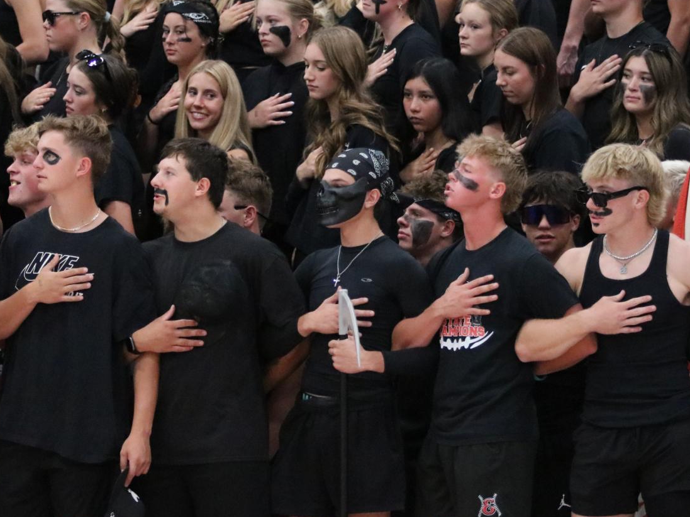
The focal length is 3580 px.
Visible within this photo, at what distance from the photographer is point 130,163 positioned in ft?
48.0

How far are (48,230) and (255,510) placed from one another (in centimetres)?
125

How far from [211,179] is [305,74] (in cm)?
269

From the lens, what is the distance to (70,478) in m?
12.3

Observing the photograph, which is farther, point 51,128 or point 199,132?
point 199,132

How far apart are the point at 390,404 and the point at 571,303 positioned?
2.75 feet

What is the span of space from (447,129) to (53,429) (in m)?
3.19

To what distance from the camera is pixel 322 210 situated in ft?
41.7

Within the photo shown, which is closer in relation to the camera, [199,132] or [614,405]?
[614,405]

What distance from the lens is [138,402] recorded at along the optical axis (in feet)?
40.8

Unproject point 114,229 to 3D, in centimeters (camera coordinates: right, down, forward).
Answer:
(-81, -10, 1263)

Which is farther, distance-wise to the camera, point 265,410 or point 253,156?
point 253,156

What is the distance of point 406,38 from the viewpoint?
16.0 metres

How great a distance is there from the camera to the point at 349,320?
1184 centimetres

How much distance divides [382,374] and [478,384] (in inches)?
16.3

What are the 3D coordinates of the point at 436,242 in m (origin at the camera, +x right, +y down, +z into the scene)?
(0.35, -0.06, 13.82)

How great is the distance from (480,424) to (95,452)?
4.34 ft

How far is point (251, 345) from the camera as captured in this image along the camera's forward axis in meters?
12.6

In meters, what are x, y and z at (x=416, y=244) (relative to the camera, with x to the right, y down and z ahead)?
(0.27, -0.06, 13.78)

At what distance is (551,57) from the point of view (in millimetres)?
14866

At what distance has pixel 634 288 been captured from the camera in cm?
1213
